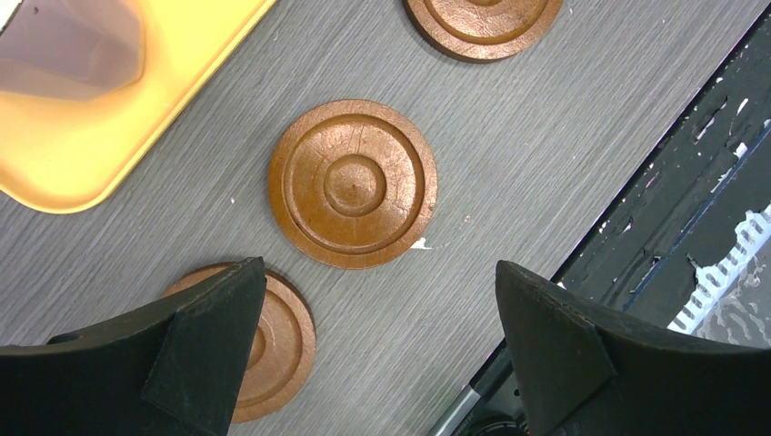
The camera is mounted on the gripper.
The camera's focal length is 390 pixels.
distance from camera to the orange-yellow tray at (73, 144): 23.2 cm
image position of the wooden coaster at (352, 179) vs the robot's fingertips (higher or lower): higher
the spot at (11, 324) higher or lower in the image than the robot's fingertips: lower
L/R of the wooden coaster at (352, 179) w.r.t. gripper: left
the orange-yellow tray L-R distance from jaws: left by 18.4 cm
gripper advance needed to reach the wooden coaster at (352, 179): 10.5 cm
